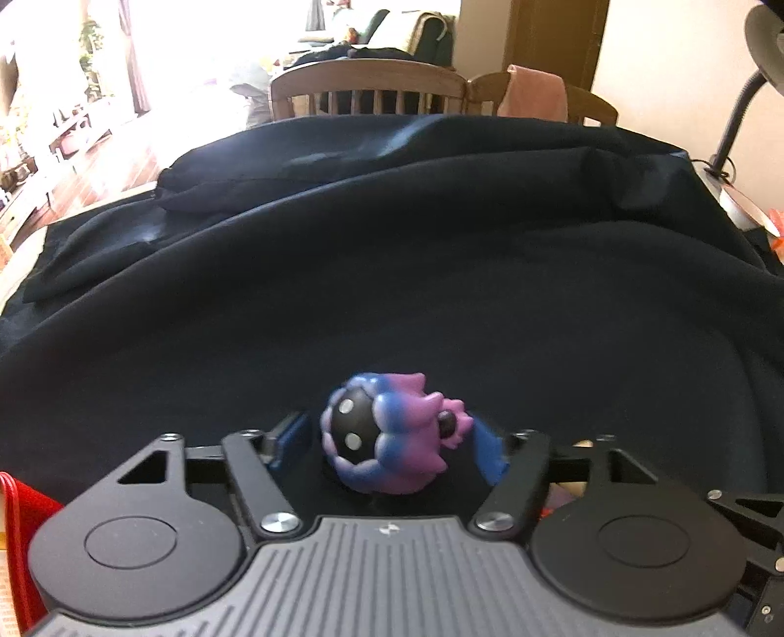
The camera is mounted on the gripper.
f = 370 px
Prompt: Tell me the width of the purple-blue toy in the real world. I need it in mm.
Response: Best guess: 57 millimeters.

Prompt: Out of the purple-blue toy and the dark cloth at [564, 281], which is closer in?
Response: The purple-blue toy is the nearer one.

